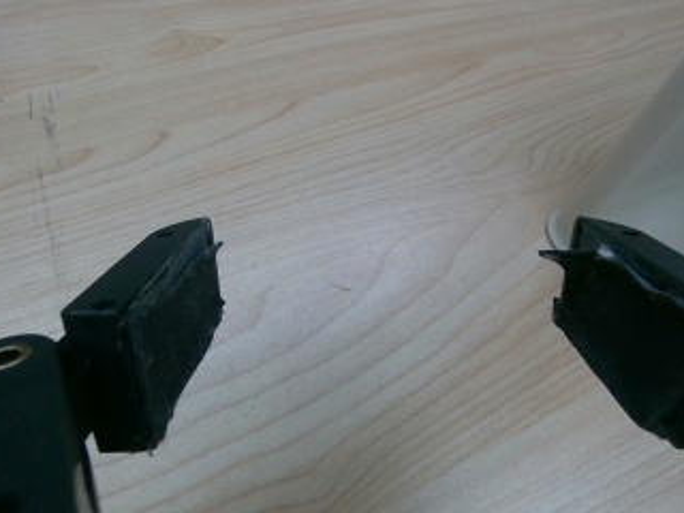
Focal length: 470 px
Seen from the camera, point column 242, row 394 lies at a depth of 16 cm.
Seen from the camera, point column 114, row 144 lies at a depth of 21 cm.
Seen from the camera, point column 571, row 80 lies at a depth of 27 cm.
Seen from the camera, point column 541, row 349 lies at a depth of 18 cm.
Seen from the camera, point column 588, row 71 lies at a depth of 28 cm.
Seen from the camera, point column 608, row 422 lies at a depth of 16 cm.
